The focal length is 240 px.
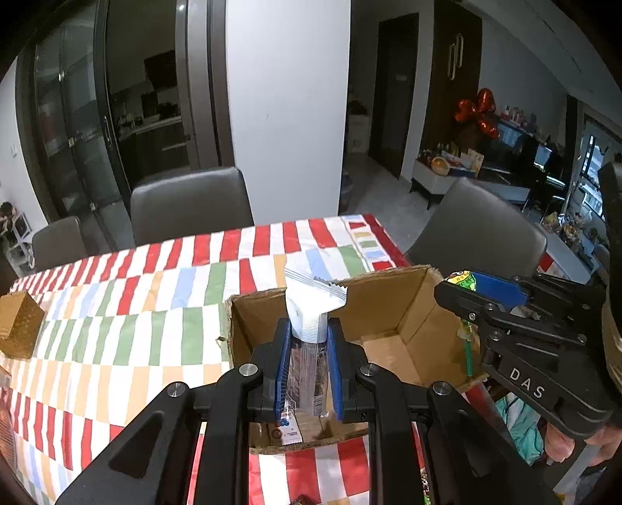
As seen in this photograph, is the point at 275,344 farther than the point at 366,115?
No

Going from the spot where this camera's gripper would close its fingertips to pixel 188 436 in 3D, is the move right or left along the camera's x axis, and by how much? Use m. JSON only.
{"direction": "left", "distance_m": 0.038}

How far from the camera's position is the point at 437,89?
5.066 feet

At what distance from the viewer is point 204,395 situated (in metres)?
0.071

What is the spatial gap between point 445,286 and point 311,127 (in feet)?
3.933

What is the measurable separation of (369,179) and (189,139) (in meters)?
1.953

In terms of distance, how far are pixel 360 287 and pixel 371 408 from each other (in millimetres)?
188

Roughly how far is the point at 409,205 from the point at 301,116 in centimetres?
150.4

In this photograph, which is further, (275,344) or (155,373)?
(155,373)

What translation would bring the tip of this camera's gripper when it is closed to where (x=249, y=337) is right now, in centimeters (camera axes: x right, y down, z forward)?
(-7.0, 5.3, 14.1)

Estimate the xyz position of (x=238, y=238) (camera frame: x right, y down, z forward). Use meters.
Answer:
(-0.160, -0.060, 0.531)

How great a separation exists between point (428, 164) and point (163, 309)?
2.318m

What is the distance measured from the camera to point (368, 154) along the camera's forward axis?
3197 millimetres

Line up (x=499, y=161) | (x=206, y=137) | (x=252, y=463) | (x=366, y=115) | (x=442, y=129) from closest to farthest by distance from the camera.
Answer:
1. (x=252, y=463)
2. (x=206, y=137)
3. (x=442, y=129)
4. (x=499, y=161)
5. (x=366, y=115)

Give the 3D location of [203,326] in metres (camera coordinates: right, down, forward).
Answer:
(-0.173, 0.104, 0.360)

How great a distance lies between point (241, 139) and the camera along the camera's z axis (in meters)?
1.057

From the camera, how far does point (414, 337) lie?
0.304 meters

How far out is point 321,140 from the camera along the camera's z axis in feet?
3.771

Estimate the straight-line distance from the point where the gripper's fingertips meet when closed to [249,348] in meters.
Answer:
0.163

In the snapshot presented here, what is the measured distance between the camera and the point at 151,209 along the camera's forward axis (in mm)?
566

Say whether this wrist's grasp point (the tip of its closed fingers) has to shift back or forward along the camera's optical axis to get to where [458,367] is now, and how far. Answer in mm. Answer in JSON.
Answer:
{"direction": "forward", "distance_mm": 84}

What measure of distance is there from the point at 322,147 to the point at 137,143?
279.1 cm

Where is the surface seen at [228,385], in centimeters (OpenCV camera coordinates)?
(-2.7, 4.1, 7.1)

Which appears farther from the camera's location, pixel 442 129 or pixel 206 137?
pixel 442 129

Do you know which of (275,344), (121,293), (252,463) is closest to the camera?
(275,344)

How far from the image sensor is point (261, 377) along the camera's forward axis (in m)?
0.078

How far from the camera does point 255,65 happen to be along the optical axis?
79.9 cm
